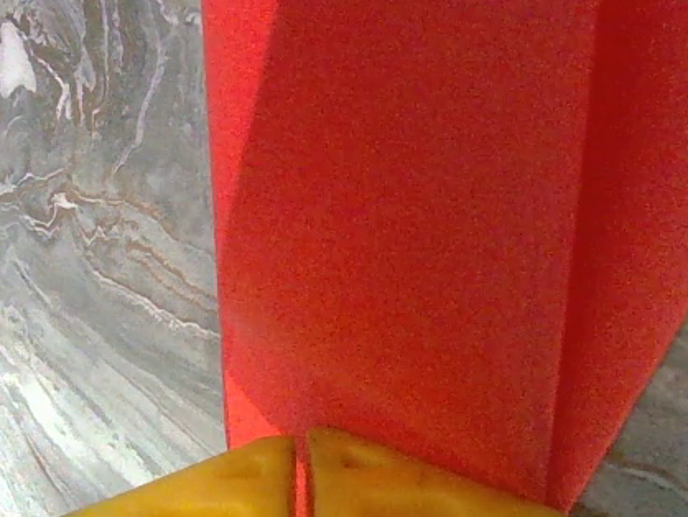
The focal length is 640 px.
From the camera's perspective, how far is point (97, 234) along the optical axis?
0.437 ft

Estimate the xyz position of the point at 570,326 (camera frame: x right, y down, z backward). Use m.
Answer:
(0.023, 0.007, -0.067)

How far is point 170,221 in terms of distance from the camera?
0.11 m

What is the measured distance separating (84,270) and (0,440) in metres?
0.10

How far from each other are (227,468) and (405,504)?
2.2 cm

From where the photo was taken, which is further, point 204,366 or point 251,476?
point 204,366

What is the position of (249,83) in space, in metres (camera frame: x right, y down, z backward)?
(-0.013, -0.025, -0.089)

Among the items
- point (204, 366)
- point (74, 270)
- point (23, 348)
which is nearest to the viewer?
point (204, 366)

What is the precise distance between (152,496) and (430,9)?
62 mm

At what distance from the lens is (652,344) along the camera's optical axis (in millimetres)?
63

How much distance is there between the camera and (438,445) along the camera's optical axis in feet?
0.26

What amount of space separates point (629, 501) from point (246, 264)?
0.190 feet

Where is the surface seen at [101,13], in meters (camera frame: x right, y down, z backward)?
(-0.046, -0.046, -0.115)

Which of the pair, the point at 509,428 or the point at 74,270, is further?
the point at 74,270

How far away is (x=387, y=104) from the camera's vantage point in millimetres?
73

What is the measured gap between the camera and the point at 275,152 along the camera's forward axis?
0.09 metres

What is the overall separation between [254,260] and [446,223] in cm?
3.5

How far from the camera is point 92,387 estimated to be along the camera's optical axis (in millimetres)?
150

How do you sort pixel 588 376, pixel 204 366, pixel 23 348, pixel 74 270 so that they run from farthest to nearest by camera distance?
pixel 23 348, pixel 74 270, pixel 204 366, pixel 588 376

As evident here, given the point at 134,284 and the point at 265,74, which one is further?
the point at 134,284

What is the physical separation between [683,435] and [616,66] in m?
0.04

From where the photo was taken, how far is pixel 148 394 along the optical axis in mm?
131

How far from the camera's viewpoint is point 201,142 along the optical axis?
0.10 meters
